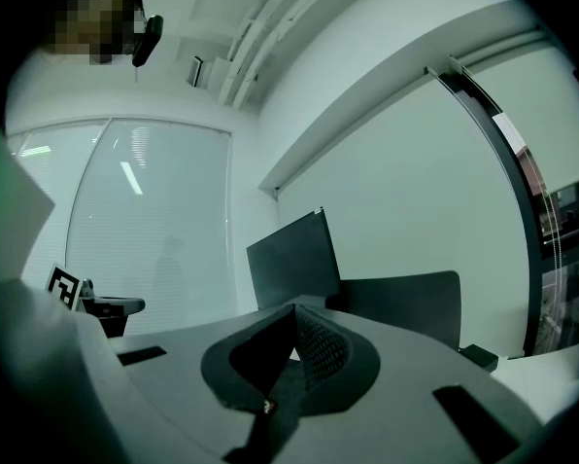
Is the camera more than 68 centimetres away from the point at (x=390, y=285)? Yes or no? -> No
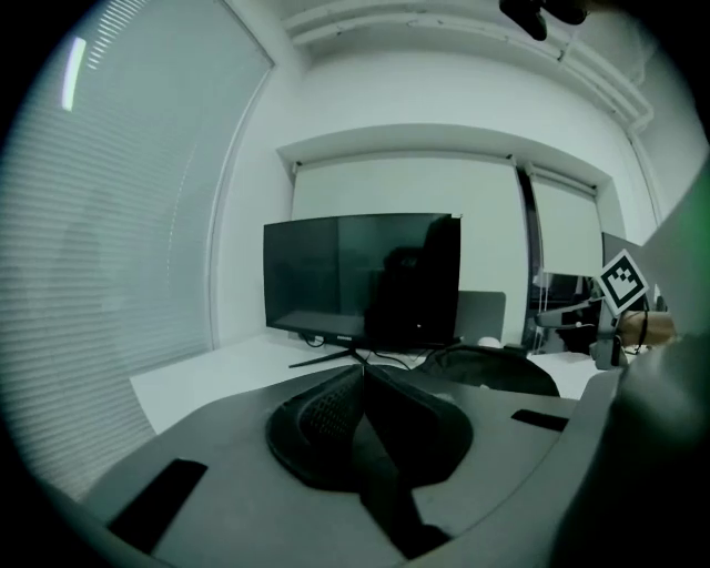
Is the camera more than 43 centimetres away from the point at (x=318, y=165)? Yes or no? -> Yes
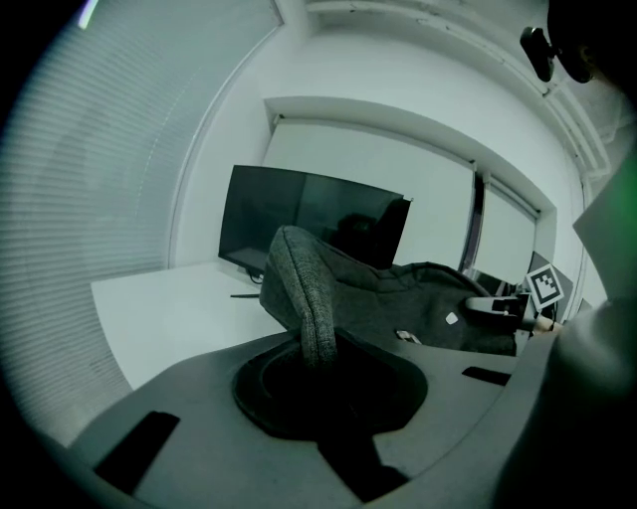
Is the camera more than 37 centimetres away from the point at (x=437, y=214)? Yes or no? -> Yes
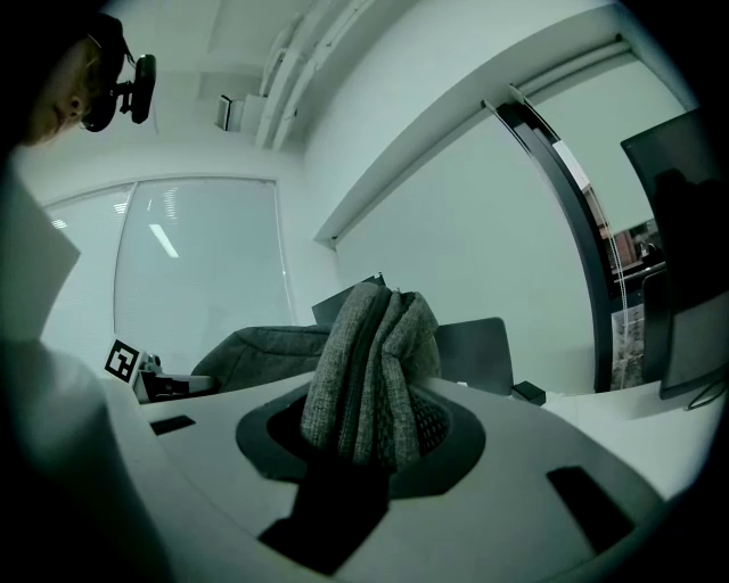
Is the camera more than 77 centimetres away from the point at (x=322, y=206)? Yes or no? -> Yes
